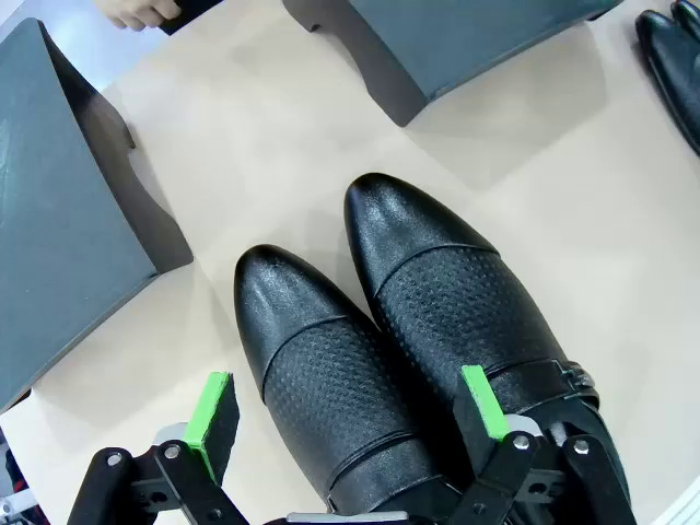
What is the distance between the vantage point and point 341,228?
10.25 inches

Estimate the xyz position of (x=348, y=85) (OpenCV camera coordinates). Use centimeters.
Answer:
(-0.1, -13.6, 27.5)

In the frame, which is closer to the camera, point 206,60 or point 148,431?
point 148,431

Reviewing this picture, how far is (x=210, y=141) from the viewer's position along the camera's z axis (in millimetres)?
279

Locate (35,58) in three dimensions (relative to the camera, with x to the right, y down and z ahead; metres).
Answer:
(-0.221, -0.148, 0.186)

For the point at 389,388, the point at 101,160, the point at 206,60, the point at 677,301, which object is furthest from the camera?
the point at 206,60

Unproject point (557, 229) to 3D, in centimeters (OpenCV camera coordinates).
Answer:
(14.3, -2.7, 24.7)

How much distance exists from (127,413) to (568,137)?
1.290 feet

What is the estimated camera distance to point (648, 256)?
23.7 centimetres

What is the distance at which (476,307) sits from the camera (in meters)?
0.190

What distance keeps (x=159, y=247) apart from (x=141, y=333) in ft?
0.262

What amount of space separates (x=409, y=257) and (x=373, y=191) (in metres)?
0.046

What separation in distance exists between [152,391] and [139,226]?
0.123 m

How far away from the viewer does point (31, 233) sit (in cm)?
19.5

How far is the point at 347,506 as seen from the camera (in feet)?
0.527

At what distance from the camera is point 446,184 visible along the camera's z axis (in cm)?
25.8

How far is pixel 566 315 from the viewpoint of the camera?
0.239m

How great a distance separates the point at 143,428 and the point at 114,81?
307mm

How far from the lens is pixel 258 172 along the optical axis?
0.271 meters

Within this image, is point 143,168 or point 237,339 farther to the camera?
point 143,168

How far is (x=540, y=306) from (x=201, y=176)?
0.841 feet

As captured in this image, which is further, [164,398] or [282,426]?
[164,398]

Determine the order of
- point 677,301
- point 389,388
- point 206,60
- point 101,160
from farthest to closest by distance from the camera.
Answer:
1. point 206,60
2. point 677,301
3. point 101,160
4. point 389,388
